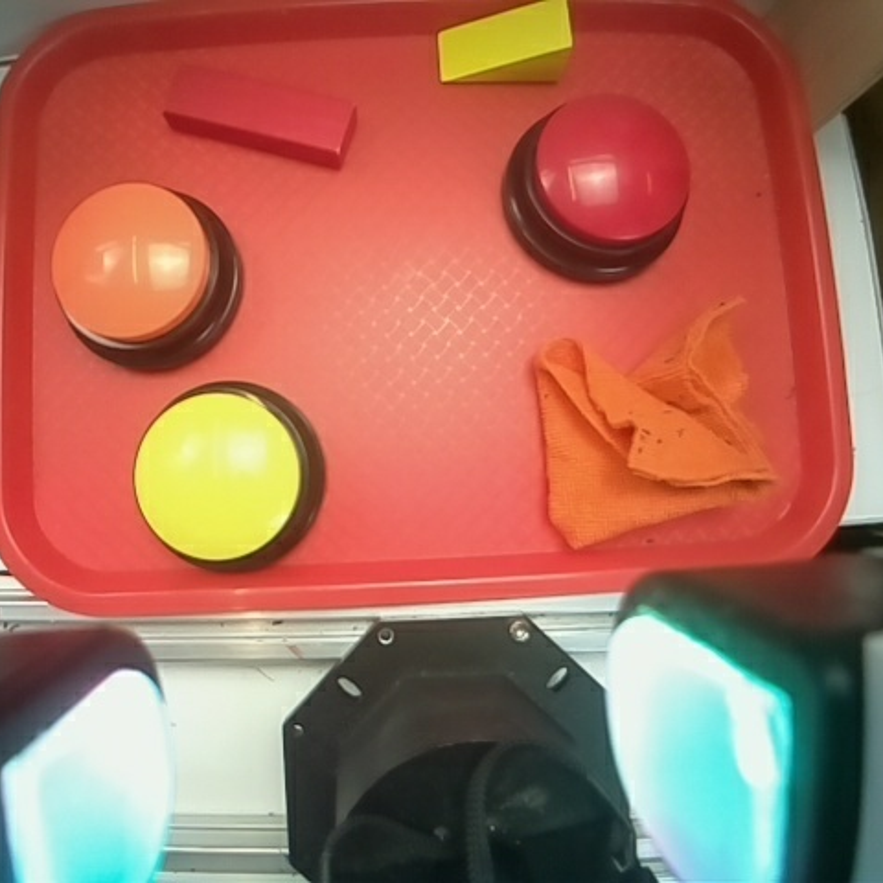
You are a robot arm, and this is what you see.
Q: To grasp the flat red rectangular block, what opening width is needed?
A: 3.4 cm.
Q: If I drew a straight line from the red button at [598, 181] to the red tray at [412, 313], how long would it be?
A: 10.4 cm.
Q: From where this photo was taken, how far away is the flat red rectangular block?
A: 29.7 cm.
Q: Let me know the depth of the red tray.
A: 30.3 cm.
